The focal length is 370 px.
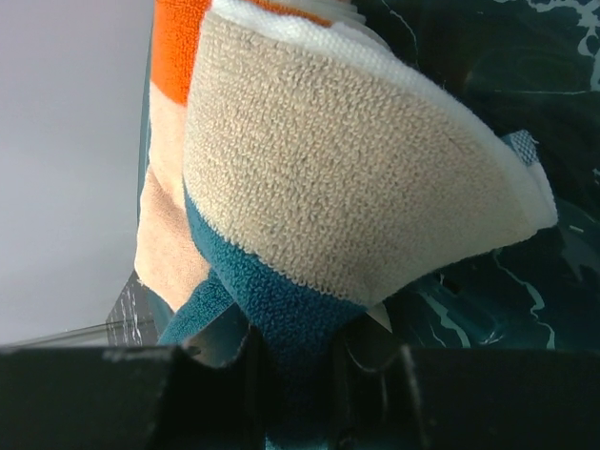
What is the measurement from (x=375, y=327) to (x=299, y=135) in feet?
0.157

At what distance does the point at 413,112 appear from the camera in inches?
3.04

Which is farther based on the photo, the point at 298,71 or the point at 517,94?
the point at 517,94

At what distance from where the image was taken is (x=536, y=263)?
5.22 inches

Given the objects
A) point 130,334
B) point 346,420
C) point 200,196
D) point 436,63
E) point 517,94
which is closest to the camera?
point 346,420

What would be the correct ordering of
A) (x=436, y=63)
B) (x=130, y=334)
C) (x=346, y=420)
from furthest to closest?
1. (x=130, y=334)
2. (x=436, y=63)
3. (x=346, y=420)

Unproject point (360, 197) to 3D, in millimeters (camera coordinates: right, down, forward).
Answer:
(13, -6, 82)

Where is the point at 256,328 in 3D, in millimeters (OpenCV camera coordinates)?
(-10, 25, 88)

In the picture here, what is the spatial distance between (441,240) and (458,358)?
0.209 ft

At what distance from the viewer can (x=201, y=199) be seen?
0.304ft

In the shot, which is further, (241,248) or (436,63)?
(436,63)

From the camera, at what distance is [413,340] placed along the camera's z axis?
0.177 meters

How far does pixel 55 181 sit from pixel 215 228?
356 mm

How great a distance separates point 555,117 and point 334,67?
0.093 metres

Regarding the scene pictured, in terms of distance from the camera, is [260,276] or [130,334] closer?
[260,276]

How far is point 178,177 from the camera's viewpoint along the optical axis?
7.12 inches

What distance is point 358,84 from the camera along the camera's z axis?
0.250ft

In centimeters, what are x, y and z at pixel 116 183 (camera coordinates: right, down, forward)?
(-19.9, -4.5, 40.4)

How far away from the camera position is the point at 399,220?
85mm

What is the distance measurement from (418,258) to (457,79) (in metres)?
0.096

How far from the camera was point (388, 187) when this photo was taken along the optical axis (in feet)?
0.268

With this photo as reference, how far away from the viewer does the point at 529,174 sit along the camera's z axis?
9.2 centimetres

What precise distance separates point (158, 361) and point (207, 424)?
24mm
